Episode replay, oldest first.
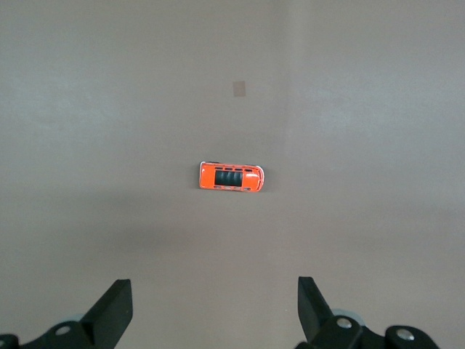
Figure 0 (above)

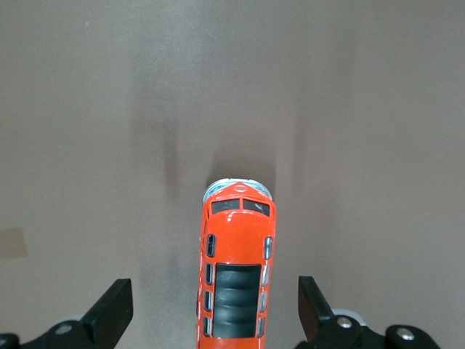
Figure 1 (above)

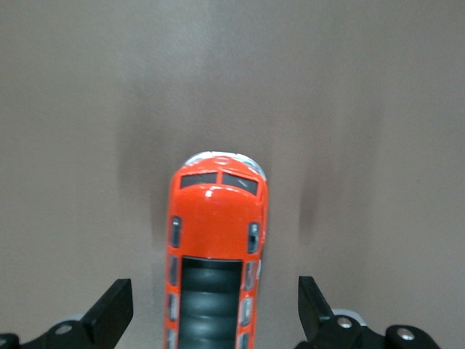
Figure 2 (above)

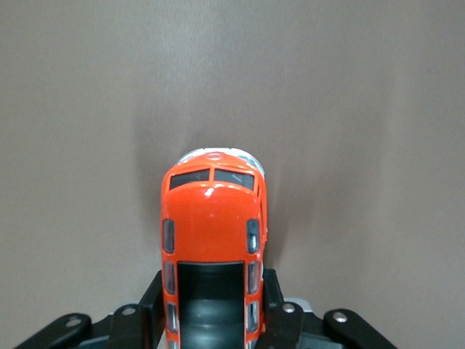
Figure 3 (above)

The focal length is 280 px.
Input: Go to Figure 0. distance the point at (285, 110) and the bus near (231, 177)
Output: 0.170 m
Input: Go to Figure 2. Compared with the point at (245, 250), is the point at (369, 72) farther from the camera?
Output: yes
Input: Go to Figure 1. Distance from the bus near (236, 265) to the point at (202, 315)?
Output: 0.041 m
